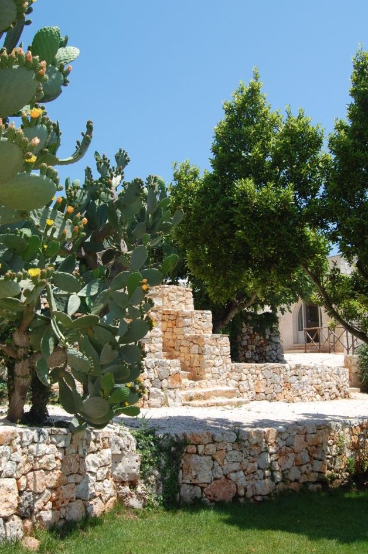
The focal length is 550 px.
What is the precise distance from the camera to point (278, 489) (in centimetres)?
793

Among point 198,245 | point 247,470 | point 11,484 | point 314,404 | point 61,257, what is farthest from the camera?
point 314,404

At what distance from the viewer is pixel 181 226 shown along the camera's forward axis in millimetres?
9440

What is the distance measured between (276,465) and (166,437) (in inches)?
77.0

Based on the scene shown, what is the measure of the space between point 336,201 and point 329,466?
4.20 metres

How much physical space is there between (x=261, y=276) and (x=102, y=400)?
14.3 feet

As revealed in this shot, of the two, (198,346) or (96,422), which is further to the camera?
(198,346)

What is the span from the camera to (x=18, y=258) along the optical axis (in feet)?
17.4

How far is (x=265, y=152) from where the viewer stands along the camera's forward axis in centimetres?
933

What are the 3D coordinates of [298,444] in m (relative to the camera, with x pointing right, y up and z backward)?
(1.74, -2.54, -8.37)

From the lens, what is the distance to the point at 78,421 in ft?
19.2

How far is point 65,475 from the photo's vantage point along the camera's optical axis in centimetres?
575

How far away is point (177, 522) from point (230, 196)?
516cm

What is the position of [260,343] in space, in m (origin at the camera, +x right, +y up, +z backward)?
(2.63, -2.28, -18.90)

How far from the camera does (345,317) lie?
924 centimetres

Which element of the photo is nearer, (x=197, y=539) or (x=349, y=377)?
(x=197, y=539)

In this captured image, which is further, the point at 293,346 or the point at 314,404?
the point at 293,346

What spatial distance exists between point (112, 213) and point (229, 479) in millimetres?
3887

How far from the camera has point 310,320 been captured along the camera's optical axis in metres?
29.0

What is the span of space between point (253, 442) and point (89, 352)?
323 cm

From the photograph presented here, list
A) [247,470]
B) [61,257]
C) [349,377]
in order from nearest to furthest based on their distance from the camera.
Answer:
[61,257]
[247,470]
[349,377]

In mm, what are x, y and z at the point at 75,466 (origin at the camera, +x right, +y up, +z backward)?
(-1160, -2020, -5879)

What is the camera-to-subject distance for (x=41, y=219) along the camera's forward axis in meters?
5.44
